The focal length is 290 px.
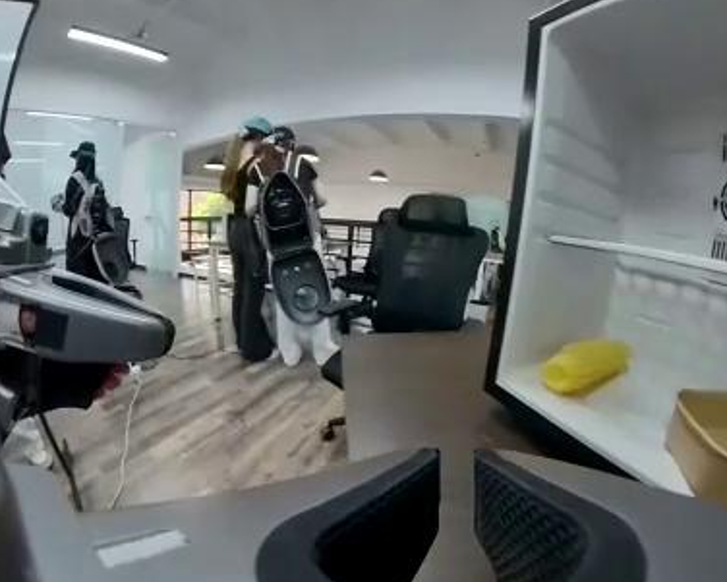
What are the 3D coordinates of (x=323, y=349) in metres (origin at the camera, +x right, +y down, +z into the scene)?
(-0.286, 0.405, 2.105)

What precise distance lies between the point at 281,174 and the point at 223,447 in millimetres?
1416

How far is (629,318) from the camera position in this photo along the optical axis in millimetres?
303

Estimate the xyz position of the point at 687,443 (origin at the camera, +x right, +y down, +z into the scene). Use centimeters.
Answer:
(23.8, 12.3, 11.8)

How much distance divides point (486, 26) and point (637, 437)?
3602 mm

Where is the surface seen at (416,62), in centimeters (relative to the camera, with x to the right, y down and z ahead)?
(40.7, -239.9, 261.8)

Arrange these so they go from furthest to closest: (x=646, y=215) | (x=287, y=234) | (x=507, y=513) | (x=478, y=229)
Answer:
(x=287, y=234), (x=478, y=229), (x=646, y=215), (x=507, y=513)

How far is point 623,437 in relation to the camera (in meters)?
0.175

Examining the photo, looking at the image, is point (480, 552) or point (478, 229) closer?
point (480, 552)

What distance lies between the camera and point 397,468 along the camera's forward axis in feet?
0.283

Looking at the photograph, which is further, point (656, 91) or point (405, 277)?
point (405, 277)

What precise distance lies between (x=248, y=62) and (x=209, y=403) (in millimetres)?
4133

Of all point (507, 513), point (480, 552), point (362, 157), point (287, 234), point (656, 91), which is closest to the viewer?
point (507, 513)

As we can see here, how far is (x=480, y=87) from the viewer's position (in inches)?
94.90

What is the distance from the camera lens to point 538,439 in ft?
0.861

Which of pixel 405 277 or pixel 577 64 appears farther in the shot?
pixel 405 277

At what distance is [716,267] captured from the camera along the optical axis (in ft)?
0.365

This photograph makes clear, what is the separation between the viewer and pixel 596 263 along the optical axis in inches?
11.94

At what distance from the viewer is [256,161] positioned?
1.730 meters

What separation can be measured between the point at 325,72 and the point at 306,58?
14.36 inches

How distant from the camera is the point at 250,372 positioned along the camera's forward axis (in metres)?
1.993

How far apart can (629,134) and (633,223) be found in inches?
5.15

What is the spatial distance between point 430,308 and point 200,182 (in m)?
5.207
